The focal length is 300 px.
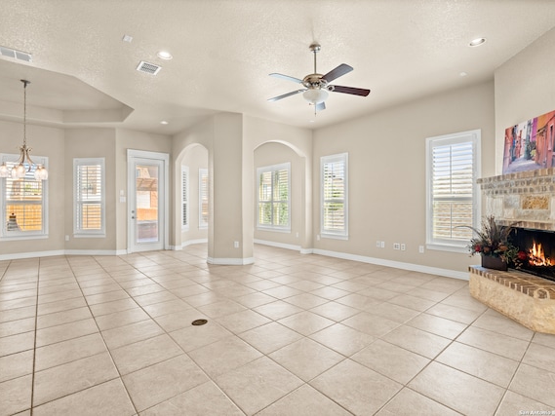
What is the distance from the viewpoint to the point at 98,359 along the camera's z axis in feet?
8.07

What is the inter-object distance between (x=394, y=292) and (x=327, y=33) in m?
3.37

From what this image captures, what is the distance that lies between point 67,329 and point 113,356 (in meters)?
0.93

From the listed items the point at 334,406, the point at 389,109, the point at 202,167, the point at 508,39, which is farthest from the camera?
the point at 202,167

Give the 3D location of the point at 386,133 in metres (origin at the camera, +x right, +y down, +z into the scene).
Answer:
(2.13, -1.44, 5.70)

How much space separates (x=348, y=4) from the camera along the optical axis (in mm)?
2725

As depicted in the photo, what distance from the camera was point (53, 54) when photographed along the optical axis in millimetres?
3680

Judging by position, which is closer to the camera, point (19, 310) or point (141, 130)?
point (19, 310)

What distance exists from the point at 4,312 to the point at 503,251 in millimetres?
5950

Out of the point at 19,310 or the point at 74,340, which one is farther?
the point at 19,310

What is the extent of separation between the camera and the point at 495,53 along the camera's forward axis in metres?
3.55

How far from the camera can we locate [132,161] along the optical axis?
25.1 feet

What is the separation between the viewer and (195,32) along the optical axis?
3236mm

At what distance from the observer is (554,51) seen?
120 inches

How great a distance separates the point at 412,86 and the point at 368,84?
73 centimetres

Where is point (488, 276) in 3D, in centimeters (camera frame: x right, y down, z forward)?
(254, 82, 346)

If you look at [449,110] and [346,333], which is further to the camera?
[449,110]

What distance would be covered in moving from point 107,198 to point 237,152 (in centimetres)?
367

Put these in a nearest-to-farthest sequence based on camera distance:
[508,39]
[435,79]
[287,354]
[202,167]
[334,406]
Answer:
[334,406], [287,354], [508,39], [435,79], [202,167]

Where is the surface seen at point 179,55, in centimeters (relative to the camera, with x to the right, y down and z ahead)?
(-120, -190, 374)

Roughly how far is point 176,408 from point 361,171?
17.5 feet

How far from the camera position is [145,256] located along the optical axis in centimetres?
713

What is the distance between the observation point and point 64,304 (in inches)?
151
